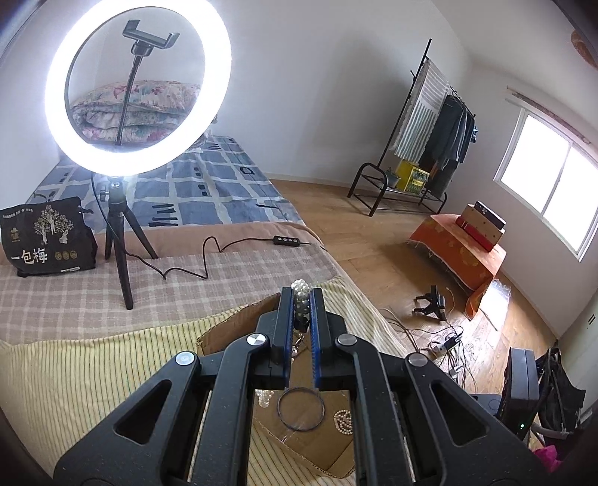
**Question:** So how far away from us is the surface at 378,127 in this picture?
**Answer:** ~77.0 in.

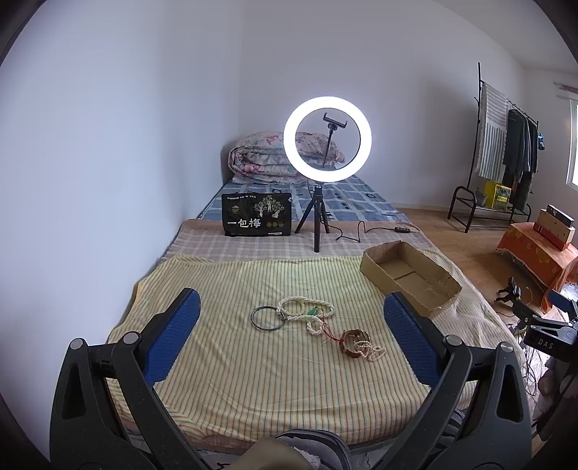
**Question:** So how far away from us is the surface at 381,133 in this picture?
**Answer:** ~68.7 in.

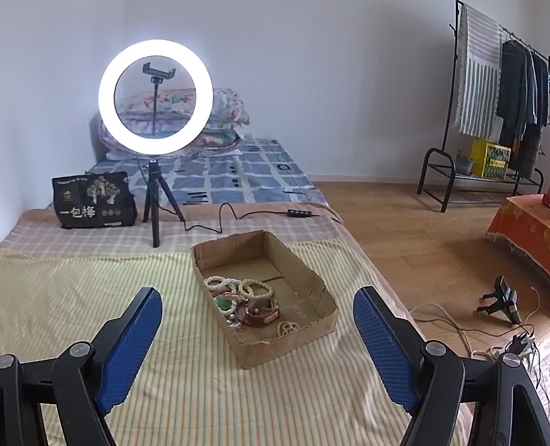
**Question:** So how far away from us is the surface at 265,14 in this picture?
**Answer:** ~58.2 in.

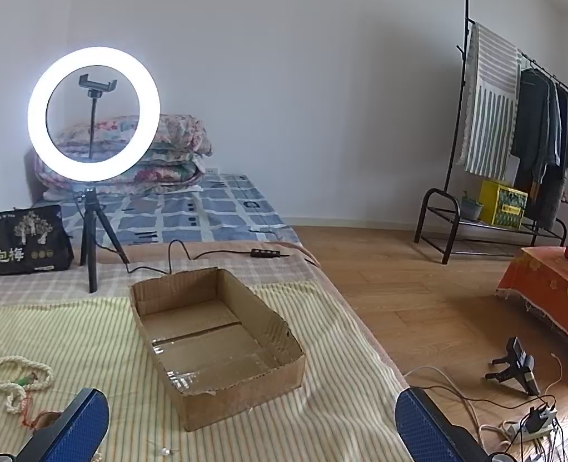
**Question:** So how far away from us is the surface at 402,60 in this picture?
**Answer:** ~74.7 in.

